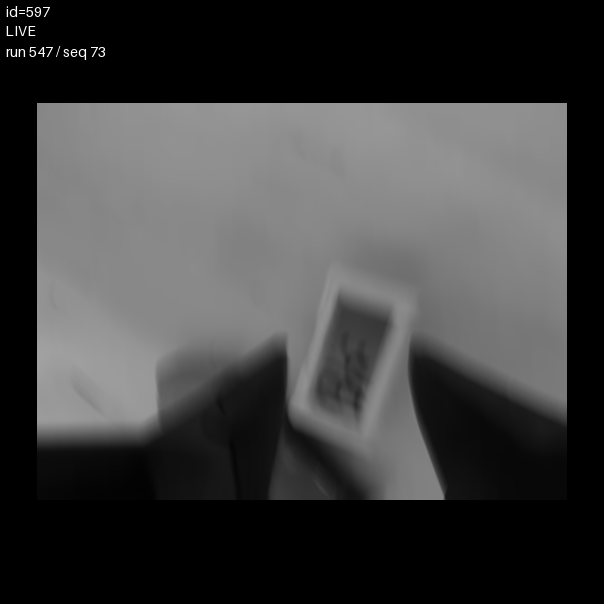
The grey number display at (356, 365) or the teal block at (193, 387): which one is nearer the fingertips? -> grey number display
